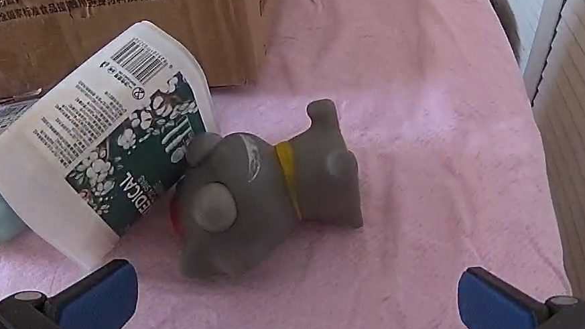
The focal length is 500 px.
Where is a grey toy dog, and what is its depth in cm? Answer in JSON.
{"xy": [243, 193], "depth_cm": 16.6}
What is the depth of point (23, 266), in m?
0.191
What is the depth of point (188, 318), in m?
0.173
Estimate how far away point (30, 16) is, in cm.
22.1
